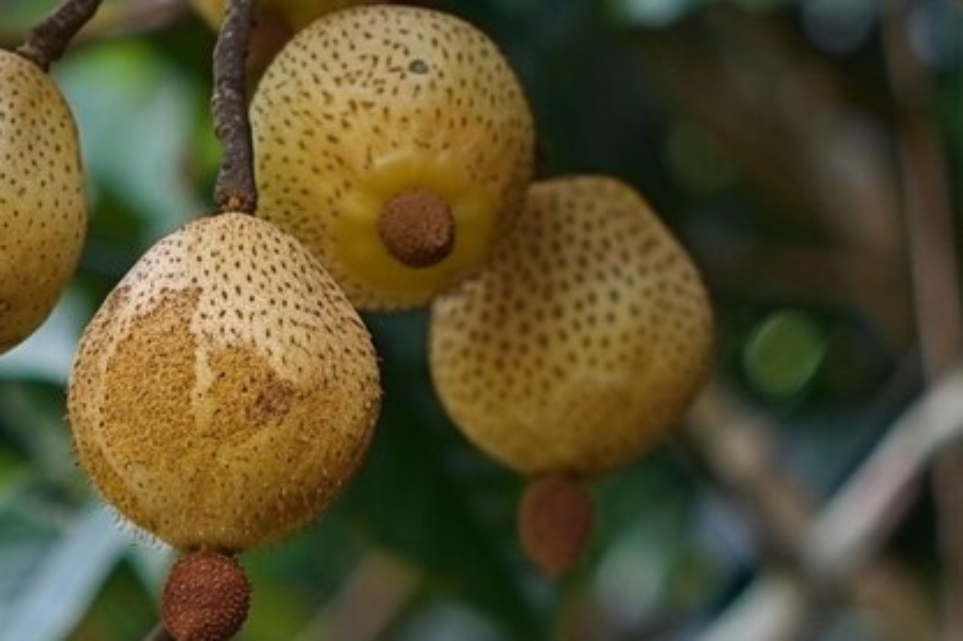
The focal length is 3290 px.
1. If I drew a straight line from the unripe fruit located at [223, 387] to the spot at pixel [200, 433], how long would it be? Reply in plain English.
From the unripe fruit located at [223, 387] to the spot at pixel [200, 433] it is 0.6 cm.
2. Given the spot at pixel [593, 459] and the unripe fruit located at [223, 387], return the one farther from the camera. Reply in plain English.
Comparing the spot at pixel [593, 459] with the unripe fruit located at [223, 387], the object at greater depth is the spot at pixel [593, 459].
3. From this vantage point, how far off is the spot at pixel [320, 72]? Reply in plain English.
The estimated depth of the spot at pixel [320, 72] from the camera is 42.6 cm.
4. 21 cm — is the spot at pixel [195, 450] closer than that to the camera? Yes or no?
no
